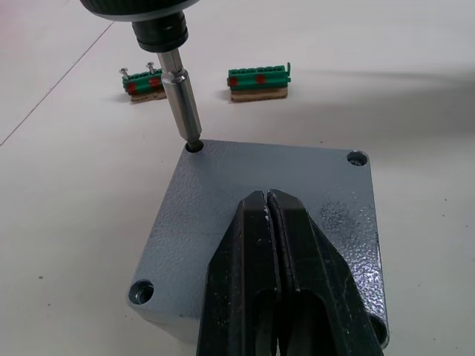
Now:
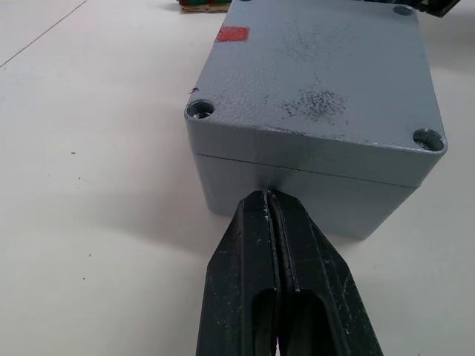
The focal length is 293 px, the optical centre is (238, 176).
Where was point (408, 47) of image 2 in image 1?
[320, 162]
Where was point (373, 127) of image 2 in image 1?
hidden
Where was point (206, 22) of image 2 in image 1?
[156, 109]
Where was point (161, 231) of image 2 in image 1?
[134, 347]
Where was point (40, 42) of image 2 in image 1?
out of view
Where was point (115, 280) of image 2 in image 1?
out of view
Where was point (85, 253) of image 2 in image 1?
out of view
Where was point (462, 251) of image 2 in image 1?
[406, 319]
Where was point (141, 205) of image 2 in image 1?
[113, 322]
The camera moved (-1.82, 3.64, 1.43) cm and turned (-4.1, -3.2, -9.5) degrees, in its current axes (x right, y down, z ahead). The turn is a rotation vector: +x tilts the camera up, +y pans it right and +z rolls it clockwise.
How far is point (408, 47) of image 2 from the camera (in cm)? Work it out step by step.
In image 1: (320, 162)
Lens distortion: small
Without the rotation = (320, 162) rotated by (4.1, 3.2, 9.5) degrees = (341, 156)
Shift in y = 156 − 47 = 109 px
Pixels from centre = 156 − 176 = -20 px
Depth = (focal length × move down − pixels from centre × move ahead) ÷ shift = (293 × 3.64 − (-20) × 1.43) ÷ 109 = (1066.52 − (-28.6)) ÷ 109 = 1095.12 ÷ 109 = 10.0 cm
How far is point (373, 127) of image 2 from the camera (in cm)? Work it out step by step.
In image 1: hidden, so can't triangulate
Depth ≈ 7.5 cm
